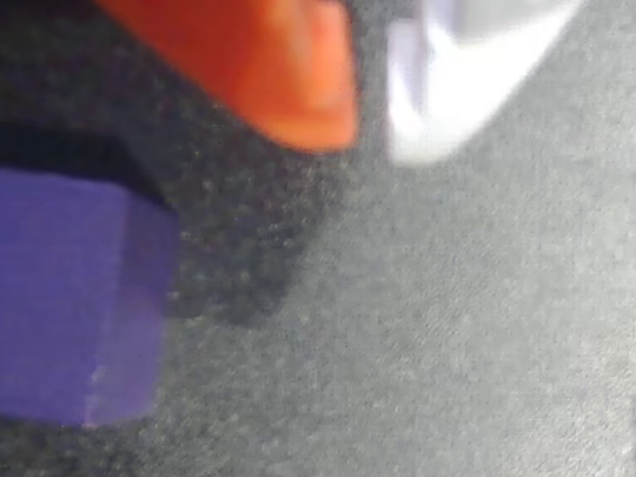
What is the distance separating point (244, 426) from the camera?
164mm

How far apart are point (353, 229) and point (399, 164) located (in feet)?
0.044

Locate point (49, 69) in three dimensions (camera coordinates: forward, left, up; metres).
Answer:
(0.174, 0.042, 0.027)

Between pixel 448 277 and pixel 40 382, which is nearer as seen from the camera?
pixel 40 382

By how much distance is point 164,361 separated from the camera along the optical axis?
6.55 inches

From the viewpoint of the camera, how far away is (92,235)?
0.140 metres

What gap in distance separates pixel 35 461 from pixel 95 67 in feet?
0.202

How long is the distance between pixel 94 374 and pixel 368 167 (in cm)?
5.3

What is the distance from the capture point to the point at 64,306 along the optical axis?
13.9 centimetres

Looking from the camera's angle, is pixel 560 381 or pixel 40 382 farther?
pixel 560 381

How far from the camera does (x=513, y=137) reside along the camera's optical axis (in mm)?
164

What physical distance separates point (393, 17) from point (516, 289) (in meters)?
0.046

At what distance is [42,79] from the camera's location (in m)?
0.174

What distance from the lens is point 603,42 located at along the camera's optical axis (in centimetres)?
16.4

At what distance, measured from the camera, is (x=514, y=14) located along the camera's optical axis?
11.8cm

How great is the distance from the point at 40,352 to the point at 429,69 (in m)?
0.060

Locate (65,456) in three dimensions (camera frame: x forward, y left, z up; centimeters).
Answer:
(16.7, 3.9, -3.3)

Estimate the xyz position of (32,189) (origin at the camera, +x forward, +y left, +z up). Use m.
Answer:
(0.141, 0.036, 0.006)

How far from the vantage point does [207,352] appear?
16.6 cm

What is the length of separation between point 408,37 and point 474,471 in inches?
2.51

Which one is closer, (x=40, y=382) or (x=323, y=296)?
(x=40, y=382)
